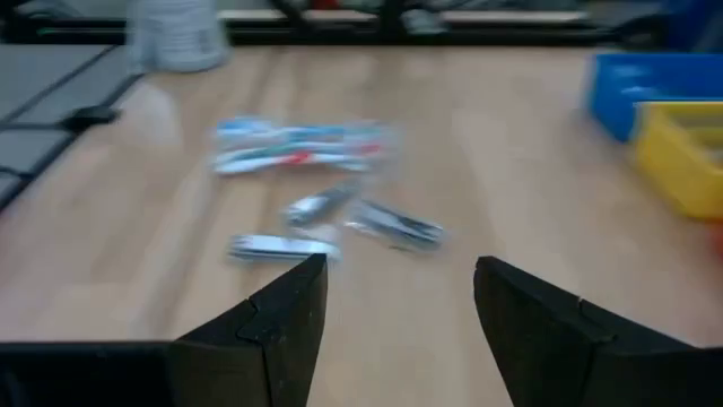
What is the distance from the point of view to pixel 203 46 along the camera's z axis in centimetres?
49.7

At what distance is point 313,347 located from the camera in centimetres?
8.9

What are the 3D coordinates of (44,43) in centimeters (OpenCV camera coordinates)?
(-51.1, -25.9, 58.0)

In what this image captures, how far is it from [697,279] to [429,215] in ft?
0.645

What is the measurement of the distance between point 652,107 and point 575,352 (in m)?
0.376

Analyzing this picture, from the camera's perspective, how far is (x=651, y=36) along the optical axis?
580 mm

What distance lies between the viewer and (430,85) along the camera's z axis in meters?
0.483

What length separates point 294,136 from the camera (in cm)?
35.8

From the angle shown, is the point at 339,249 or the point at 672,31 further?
the point at 672,31

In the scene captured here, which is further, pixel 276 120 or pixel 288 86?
pixel 288 86

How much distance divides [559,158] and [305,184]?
255 mm

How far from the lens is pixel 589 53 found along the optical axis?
562mm

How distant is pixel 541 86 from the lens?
0.483 m

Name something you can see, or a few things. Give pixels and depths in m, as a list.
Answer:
- blue bin [654,84]: 0.441 m

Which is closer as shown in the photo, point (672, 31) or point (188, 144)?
point (188, 144)

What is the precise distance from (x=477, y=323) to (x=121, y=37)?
2.196 feet

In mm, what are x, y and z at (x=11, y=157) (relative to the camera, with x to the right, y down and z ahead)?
(-350, -47, 360)

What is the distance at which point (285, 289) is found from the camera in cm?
8.0
